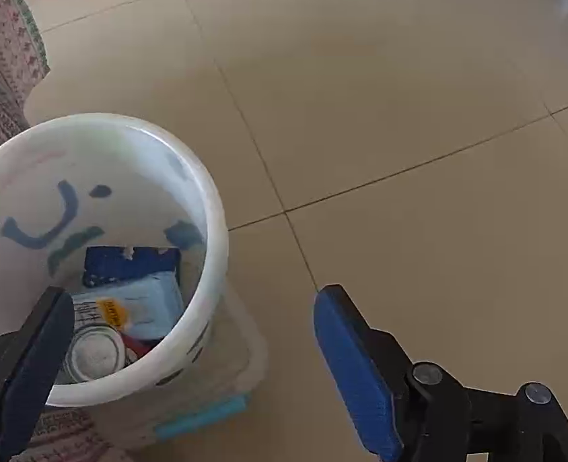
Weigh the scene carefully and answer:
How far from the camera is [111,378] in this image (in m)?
0.183

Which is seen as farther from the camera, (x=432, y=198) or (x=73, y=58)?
(x=73, y=58)

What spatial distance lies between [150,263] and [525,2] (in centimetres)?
113.8

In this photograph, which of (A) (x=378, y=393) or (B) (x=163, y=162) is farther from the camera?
(B) (x=163, y=162)

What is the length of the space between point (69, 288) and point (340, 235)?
0.352 metres

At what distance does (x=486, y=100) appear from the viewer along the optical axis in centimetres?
69.4

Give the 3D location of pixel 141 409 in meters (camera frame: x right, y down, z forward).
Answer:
(-0.121, 0.166, 0.338)

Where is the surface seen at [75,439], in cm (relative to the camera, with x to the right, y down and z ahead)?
(-18.3, 20.5, 32.2)

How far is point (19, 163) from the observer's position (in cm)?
24.5

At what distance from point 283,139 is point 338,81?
0.165m

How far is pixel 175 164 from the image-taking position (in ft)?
0.836

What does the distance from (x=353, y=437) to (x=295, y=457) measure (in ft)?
0.239

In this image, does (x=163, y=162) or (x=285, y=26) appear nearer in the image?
(x=163, y=162)

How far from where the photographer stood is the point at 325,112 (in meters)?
0.654

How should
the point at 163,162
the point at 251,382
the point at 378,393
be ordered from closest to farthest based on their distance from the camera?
the point at 378,393 < the point at 163,162 < the point at 251,382

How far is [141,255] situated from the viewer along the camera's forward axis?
1.229 feet

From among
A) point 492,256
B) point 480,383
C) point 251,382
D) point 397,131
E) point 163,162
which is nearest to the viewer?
point 163,162

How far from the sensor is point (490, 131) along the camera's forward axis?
2.177 ft

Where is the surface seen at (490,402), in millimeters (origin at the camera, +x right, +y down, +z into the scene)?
(48, 39, 80)

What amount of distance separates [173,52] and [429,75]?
0.485m

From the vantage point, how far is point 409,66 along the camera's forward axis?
714 mm

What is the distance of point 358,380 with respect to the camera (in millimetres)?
90

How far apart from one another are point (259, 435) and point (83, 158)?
362mm
